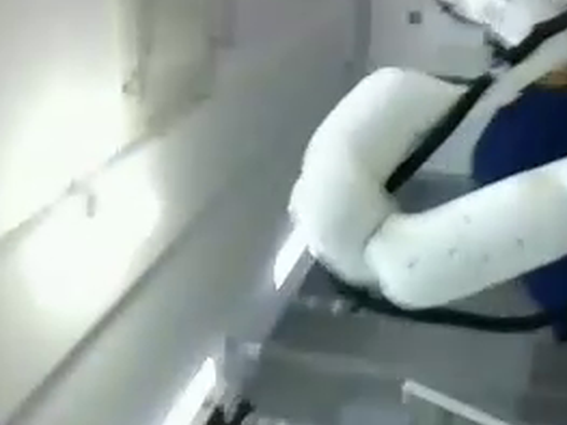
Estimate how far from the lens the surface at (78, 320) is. About 2.699 m.
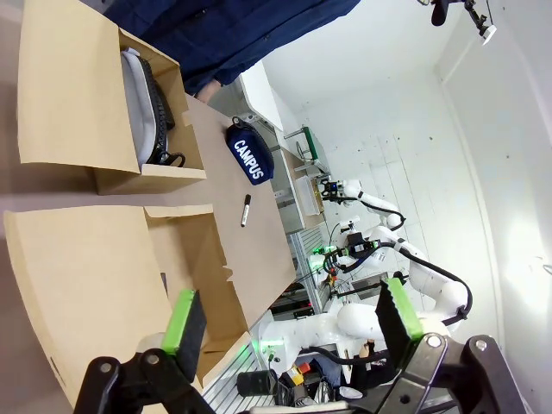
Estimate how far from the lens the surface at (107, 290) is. About 0.250 m.
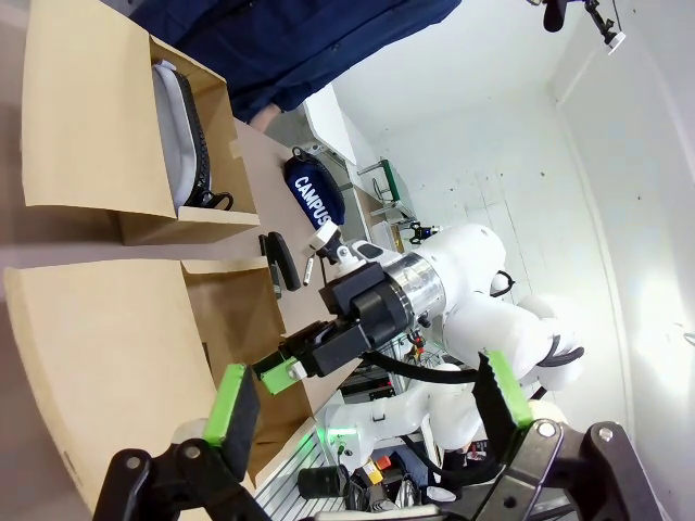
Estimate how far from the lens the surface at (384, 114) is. About 3.345 m.
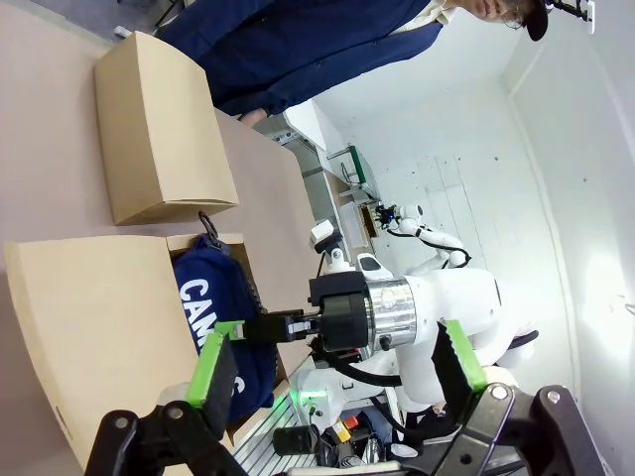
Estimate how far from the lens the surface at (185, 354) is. About 0.324 m.
